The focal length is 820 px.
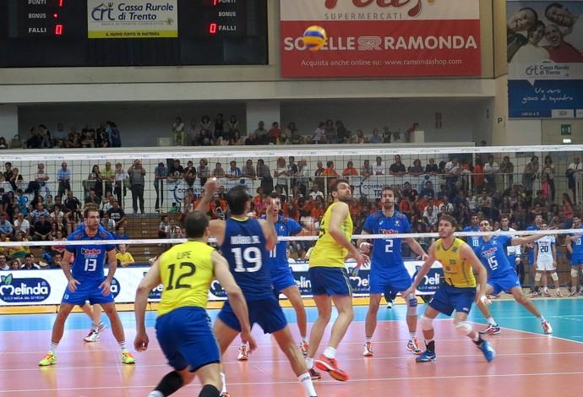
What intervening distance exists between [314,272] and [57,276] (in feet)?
34.8

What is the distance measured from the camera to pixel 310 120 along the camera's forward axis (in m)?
32.2

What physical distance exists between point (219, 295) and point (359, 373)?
10.0 metres

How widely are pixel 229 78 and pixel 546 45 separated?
37.2ft

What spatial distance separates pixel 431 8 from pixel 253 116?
7468 mm

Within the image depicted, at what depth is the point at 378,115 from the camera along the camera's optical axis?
3222cm

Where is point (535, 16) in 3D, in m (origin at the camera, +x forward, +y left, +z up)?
(28.88, -8.61, 6.43)

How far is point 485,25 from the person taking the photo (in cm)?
3005

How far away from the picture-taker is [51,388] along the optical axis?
340 inches

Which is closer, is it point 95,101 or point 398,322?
point 398,322

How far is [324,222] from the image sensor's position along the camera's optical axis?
934 cm

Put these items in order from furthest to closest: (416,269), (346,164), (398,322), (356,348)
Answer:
(346,164) > (416,269) > (398,322) > (356,348)

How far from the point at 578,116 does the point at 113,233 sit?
59.8 ft

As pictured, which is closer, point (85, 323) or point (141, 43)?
point (85, 323)

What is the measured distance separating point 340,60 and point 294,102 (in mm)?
3025

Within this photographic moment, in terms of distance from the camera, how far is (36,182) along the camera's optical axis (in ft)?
74.5

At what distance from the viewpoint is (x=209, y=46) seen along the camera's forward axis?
2717cm

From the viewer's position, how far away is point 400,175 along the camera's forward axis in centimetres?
2150

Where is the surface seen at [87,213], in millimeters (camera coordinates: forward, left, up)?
(10695, 2668, -193)

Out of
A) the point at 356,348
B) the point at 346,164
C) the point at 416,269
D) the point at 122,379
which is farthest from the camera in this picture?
the point at 346,164

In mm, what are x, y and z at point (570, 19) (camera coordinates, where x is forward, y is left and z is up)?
(29031, -9912, 6373)

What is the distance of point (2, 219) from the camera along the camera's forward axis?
66.4 ft

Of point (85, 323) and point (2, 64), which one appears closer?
point (85, 323)
